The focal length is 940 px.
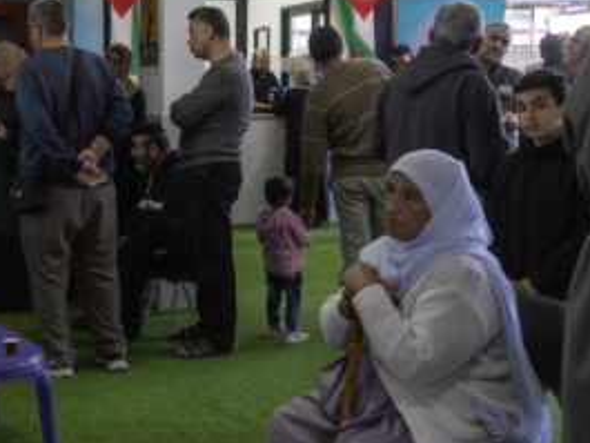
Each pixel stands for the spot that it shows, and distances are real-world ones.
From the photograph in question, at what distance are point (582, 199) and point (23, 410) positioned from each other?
2322 mm

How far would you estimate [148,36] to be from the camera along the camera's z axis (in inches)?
246

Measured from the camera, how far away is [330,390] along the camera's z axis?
2.47 m

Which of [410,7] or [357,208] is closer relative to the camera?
[357,208]

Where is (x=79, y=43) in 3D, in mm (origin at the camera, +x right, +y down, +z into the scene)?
(-2213, -1830, 9365)

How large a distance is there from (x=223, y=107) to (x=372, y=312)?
249cm

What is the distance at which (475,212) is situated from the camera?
231 cm

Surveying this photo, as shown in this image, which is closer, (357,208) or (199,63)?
(357,208)

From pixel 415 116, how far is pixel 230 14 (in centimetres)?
816

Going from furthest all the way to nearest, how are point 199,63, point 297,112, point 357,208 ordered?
point 297,112, point 199,63, point 357,208

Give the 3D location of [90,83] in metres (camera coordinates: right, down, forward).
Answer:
(-0.91, -0.62, 4.09)

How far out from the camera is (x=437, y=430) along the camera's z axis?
2.19 meters

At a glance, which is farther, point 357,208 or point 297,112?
point 297,112

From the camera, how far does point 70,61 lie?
405cm

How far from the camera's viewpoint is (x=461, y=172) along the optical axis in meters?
2.34

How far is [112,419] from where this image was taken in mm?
3771

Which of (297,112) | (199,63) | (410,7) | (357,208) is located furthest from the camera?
(410,7)

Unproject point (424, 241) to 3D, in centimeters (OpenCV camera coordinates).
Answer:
(30, 4, 231)

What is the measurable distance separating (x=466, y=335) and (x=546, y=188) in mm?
1065

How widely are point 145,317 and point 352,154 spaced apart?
1.57 metres

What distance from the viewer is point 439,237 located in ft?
7.55

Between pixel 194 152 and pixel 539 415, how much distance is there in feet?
8.78

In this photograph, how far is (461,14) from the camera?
3.86 m
